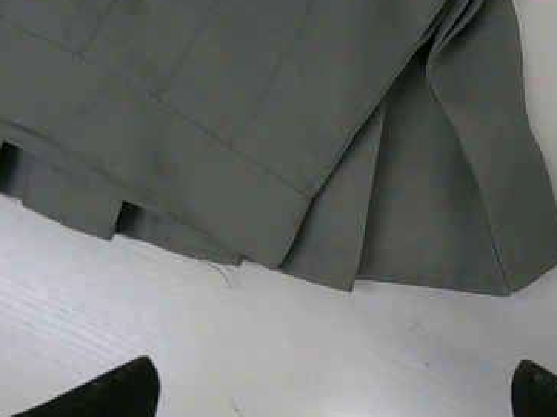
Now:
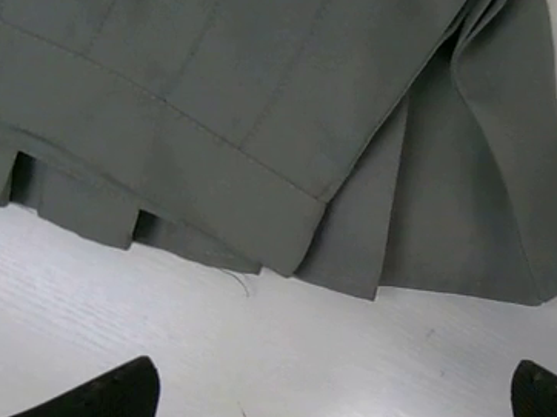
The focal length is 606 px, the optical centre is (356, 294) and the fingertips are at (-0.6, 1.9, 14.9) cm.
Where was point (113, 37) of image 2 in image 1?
[109, 38]
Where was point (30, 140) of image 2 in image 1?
[22, 134]
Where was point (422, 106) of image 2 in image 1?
[398, 109]
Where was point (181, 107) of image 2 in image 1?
[174, 104]
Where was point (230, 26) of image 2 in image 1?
[221, 29]
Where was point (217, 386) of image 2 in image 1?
[209, 382]
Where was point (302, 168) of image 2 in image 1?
[288, 164]
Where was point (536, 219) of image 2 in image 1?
[506, 214]
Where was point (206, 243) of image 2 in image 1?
[190, 235]
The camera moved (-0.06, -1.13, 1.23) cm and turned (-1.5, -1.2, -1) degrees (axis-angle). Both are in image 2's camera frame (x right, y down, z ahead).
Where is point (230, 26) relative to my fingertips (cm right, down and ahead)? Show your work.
Same point in image 1: (221, 29)
Lens distortion: small, but there's too little parallax to triangulate reliably
Estimated depth ≈ 25.1 cm
Right of the camera = (x - centre x) * depth / focal length = (230 - 356) * 25.1 / 606 = -5.2 cm
Down from the camera = (y - centre y) * depth / focal length = (26 - 294) * 25.1 / 606 = -11.1 cm
Offset = (right, down, depth) - fingertips = (-5.2, -11.1, 25.1) - (-0.6, 1.9, 14.9) = (-4.6, -13.0, 10.2) cm
Is that point where the fingertips would close? no
